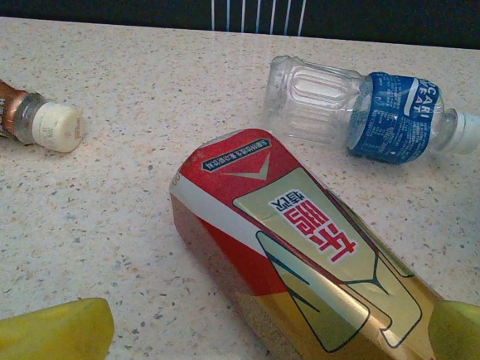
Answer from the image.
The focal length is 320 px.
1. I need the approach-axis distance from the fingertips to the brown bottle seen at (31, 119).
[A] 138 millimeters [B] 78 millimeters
[A] 138 millimeters
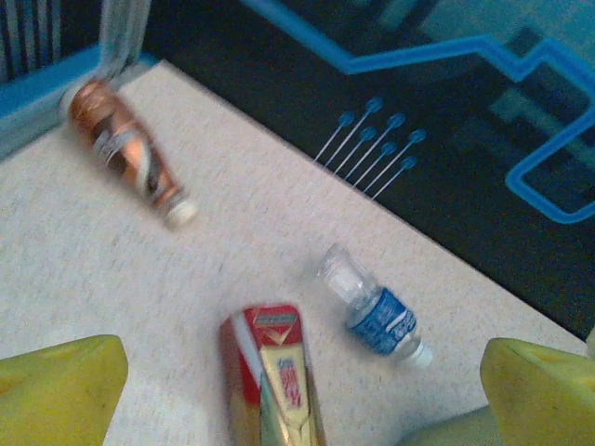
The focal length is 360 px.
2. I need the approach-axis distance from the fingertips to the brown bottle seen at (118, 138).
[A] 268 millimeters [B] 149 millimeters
[A] 268 millimeters
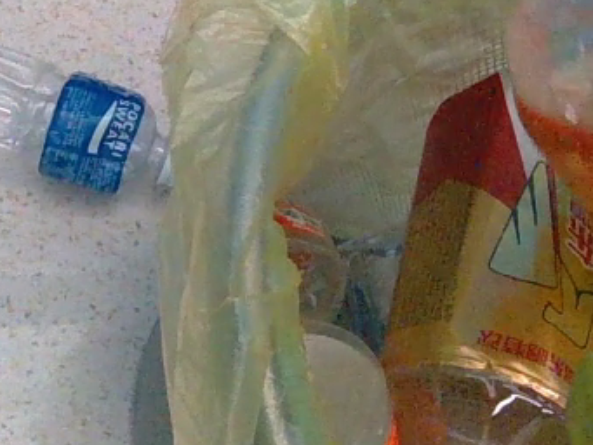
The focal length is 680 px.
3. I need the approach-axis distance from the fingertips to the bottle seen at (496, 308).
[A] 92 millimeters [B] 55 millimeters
[A] 92 millimeters
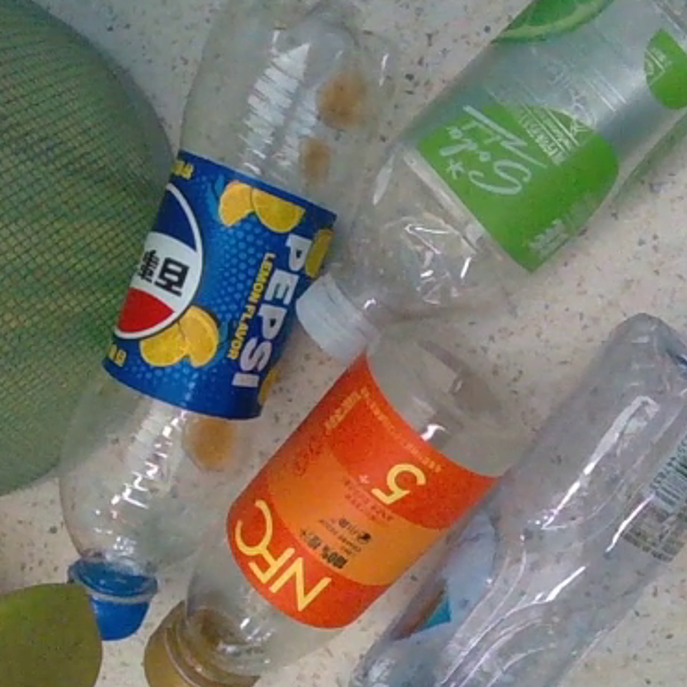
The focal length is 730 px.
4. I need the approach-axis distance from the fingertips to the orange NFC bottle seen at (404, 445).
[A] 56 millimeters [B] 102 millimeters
[B] 102 millimeters
